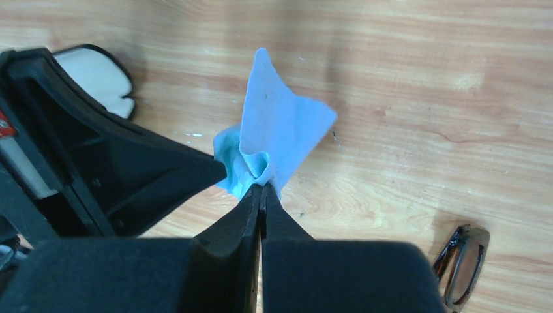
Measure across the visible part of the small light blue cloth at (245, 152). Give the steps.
Real span: about 8.5 cm
Edges: (220, 186), (292, 91)
Apparent span = sqrt((292 - 220)^2 + (186 - 91)^2) = 119 px
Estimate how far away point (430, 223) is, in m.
0.236
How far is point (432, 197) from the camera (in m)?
0.232
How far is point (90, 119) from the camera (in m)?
0.125
